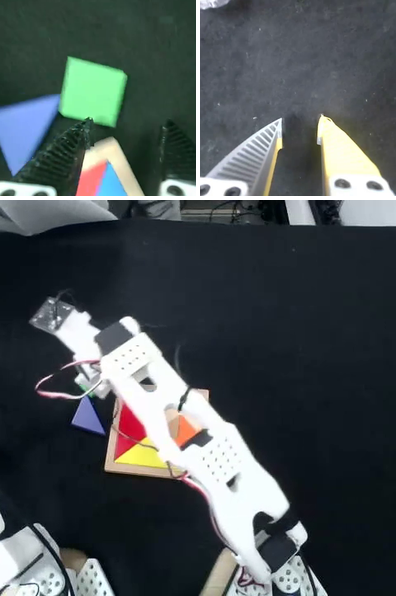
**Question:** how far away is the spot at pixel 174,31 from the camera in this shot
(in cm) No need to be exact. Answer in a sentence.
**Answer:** The spot at pixel 174,31 lies at roughly 13 centimetres from the camera.

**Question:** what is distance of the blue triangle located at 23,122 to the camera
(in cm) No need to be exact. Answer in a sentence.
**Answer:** The blue triangle located at 23,122 sits 14 centimetres from the camera.

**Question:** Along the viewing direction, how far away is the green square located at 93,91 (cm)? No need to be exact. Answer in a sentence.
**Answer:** The camera is separated from the green square located at 93,91 by 13 centimetres.

